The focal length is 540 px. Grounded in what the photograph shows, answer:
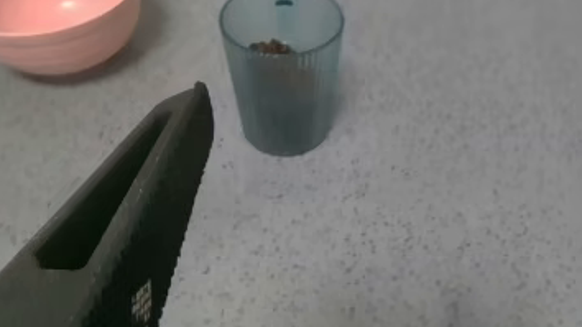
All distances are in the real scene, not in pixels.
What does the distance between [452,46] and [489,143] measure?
128 mm

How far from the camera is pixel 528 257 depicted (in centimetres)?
35.9

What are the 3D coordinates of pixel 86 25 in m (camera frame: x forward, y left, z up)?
(0.420, 0.153, 0.105)

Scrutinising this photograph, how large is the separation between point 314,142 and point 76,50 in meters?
0.199

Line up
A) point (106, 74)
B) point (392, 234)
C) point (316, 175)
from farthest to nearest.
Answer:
1. point (106, 74)
2. point (316, 175)
3. point (392, 234)

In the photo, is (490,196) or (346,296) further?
(490,196)

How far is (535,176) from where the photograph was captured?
403 millimetres

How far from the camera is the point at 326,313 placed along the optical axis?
1.118ft

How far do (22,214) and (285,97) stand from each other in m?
0.200

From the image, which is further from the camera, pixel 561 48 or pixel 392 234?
pixel 561 48

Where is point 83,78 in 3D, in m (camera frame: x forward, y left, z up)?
(0.487, 0.178, 0.075)

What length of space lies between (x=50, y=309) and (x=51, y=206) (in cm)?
35.3

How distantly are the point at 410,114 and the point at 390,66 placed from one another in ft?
0.209

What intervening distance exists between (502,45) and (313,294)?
0.324m

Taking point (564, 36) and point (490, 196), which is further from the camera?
point (564, 36)

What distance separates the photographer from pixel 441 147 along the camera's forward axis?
42.5 cm

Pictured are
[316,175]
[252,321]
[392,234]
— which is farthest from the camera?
[316,175]

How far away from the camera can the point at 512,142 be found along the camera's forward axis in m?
0.427

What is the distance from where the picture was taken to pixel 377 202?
15.47 inches

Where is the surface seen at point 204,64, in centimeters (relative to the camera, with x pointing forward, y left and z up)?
(49.6, 7.7, 9.0)

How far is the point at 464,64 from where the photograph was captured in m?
0.489

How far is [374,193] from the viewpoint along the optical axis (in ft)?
1.307

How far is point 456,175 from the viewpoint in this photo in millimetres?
407
